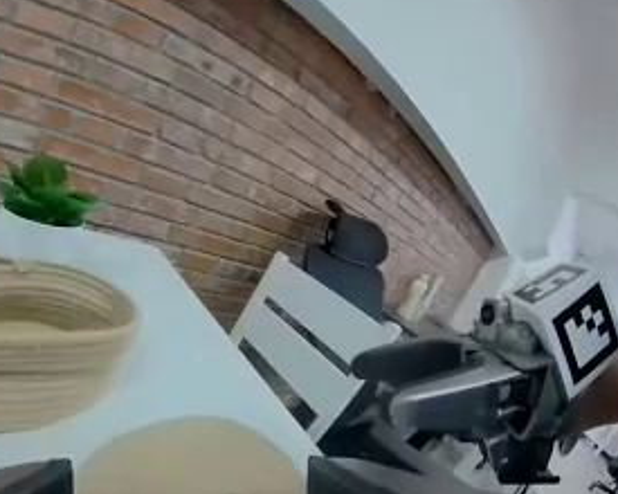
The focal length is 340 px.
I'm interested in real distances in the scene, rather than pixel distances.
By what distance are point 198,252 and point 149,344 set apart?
55.1 cm

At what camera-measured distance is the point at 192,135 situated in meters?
0.770

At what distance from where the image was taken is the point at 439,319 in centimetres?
234.2

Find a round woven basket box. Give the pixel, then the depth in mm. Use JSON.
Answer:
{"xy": [7, 340], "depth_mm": 142}

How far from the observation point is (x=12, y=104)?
0.466 m

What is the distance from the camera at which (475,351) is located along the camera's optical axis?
281 millimetres

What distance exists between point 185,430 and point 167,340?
179 millimetres

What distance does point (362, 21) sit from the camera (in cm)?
84.3

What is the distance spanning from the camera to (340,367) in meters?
0.724

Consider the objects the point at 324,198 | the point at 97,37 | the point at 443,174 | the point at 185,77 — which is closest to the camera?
the point at 97,37

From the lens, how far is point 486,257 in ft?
8.858

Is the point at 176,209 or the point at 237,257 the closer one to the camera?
the point at 176,209

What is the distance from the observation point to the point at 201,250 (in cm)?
90.4

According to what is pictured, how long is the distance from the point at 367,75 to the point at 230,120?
1.555 feet

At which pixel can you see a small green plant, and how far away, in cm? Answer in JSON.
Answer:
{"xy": [43, 189], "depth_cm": 30.1}

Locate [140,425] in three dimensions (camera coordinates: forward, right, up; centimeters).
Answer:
(24.5, -14.0, -15.8)

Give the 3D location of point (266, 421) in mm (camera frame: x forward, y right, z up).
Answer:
(357, -40, -197)

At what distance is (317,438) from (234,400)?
406 mm

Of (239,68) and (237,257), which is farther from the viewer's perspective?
(237,257)
